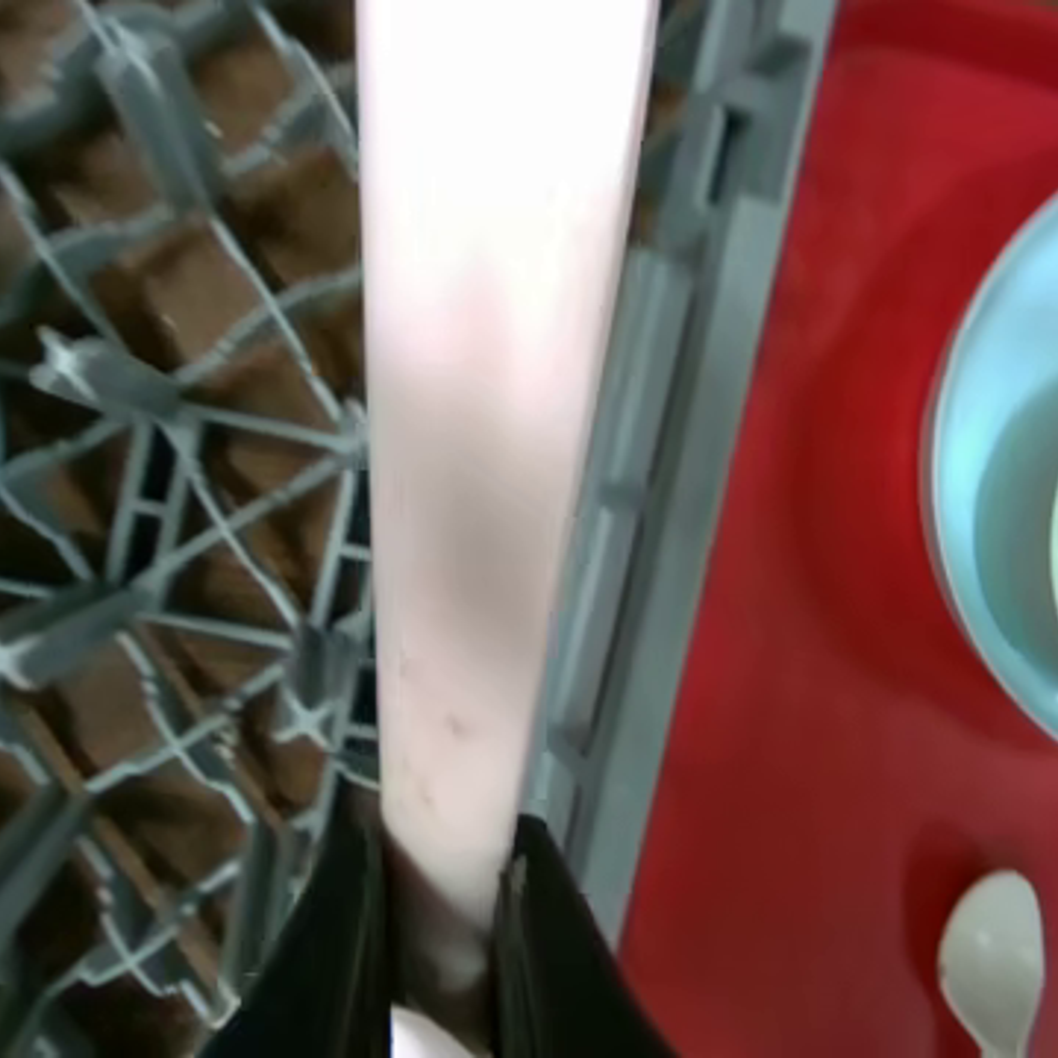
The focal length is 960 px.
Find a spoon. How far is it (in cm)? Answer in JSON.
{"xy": [991, 956], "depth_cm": 28.0}
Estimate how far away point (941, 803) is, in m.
0.29
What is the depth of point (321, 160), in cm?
24.4
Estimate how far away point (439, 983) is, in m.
0.09
